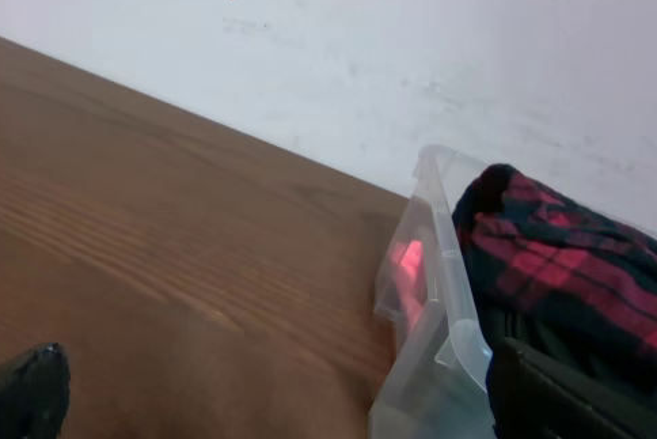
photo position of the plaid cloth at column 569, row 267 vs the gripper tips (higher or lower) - Higher
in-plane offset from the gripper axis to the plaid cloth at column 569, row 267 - Right by 17.7 cm; down by 7.3 cm
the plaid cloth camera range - 25.7 cm
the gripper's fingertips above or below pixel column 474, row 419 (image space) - Above
